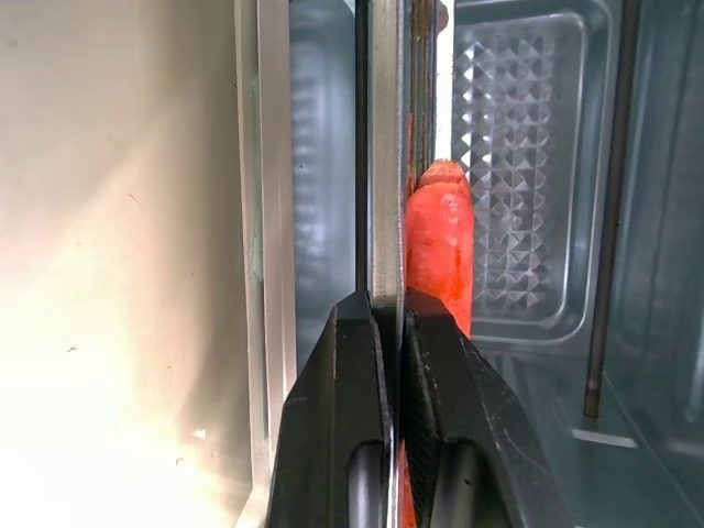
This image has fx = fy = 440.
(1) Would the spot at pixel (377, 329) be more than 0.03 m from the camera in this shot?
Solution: yes
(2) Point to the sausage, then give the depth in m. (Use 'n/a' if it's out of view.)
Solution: (441, 249), 0.10 m
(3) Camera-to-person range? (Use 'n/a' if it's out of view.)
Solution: n/a
